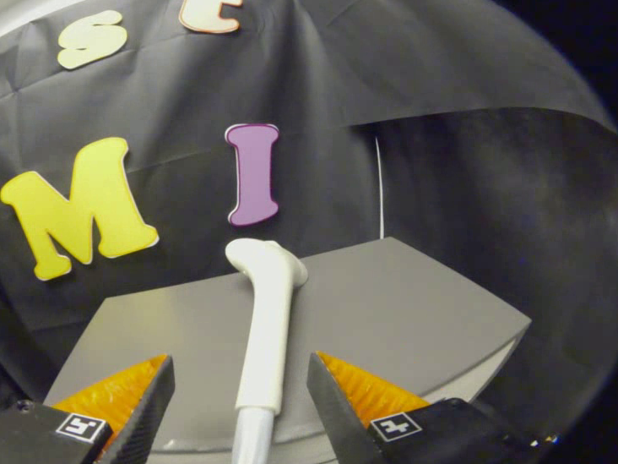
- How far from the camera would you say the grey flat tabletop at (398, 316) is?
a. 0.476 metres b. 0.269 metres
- b.
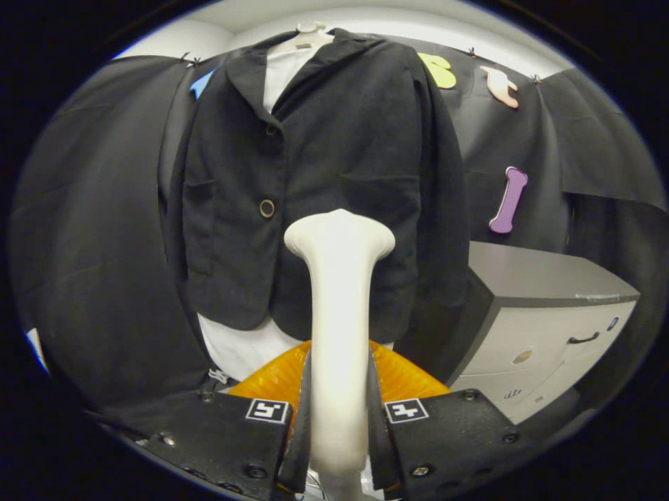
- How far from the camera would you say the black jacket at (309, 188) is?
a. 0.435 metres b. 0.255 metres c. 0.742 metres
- b.
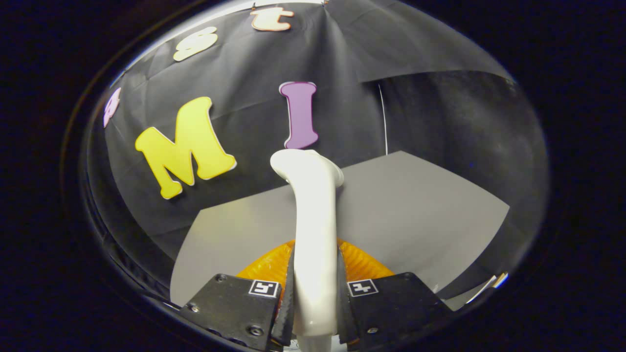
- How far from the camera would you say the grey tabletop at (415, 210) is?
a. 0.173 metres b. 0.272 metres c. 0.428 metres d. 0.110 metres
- a.
